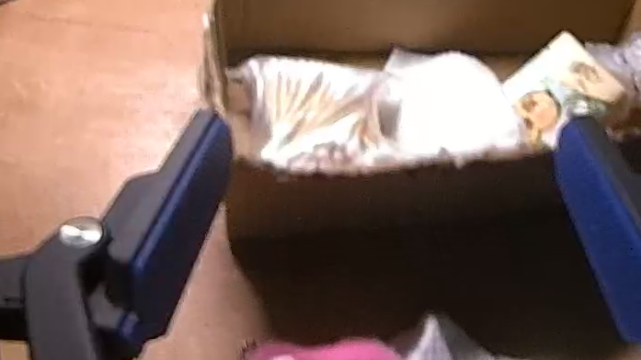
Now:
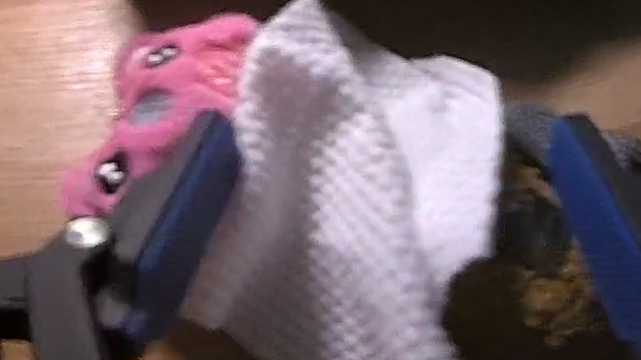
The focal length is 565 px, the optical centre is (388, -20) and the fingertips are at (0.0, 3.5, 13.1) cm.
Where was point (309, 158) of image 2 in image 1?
out of view
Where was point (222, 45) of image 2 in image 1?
out of view
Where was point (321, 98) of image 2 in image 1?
out of view
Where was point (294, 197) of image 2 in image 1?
out of view
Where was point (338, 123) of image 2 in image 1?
out of view
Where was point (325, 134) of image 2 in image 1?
out of view
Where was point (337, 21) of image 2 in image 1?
[451, 338]
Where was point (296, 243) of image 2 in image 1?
out of view
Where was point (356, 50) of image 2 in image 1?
out of view
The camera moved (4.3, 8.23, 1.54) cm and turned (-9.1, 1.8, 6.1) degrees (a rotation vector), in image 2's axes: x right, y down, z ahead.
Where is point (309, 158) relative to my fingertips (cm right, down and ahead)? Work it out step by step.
Same point in image 1: out of view, so can't triangulate
Estimated depth ~ 12.8 cm
Right of the camera ~ -1.9 cm
Down from the camera ~ 4.2 cm
Offset = (right, down, depth) - fingertips = (-1.9, 4.2, 12.8) - (0.0, 3.5, 13.1) = (-1.9, 0.7, -0.3) cm
Between the fingers? yes
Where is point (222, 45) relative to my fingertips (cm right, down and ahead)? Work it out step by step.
Same point in image 1: out of view, so can't triangulate
Estimated depth ~ 14.7 cm
Right of the camera ~ -4.5 cm
Down from the camera ~ 1.8 cm
Offset = (right, down, depth) - fingertips = (-4.5, 1.8, 14.7) - (0.0, 3.5, 13.1) = (-4.5, -1.7, 1.6) cm
Between the fingers? no
